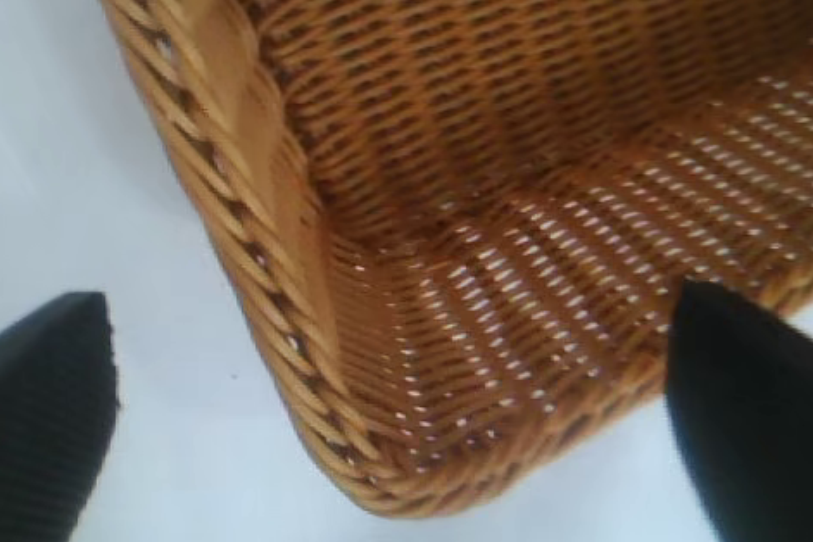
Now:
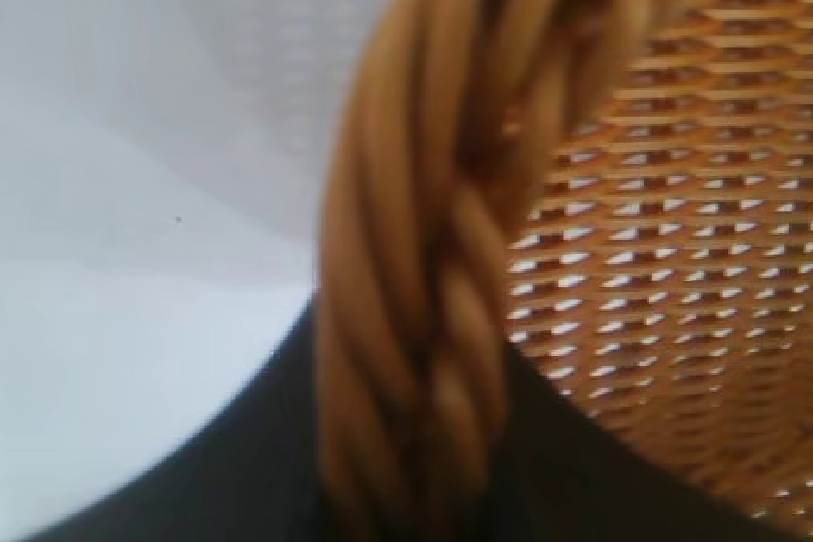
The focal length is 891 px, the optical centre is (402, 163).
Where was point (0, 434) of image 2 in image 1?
[120, 132]
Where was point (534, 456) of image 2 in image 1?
on the gripper
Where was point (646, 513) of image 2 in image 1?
on the gripper
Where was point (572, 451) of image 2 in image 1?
on the gripper
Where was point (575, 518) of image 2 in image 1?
on the gripper
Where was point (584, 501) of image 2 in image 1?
on the gripper
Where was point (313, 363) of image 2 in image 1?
on the gripper
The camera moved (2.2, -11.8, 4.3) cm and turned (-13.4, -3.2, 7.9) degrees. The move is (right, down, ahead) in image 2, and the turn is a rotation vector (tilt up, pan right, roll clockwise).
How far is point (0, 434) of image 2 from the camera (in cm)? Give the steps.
Same point in image 1: (120, 132)
Lens distortion: small
Corrected for the turn = (120, 132) rotated by (13.4, 3.2, -7.9) degrees = (150, -42)
Shift in y = -42 - 434 = -476 px
Pixels from centre = -42 - 163 = -205 px
Depth = (focal length · move down - pixels from centre · move ahead) / shift = (891 · (-11.8) - (-205) · 4.3) / (-476) = (-10513.8 - (-881.5)) / (-476) = -9632.3 / (-476) = 20.2 cm
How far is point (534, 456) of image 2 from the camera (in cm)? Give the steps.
Same point in image 1: it moves with the camera, so can't triangulate
Depth ≈ 7.6 cm
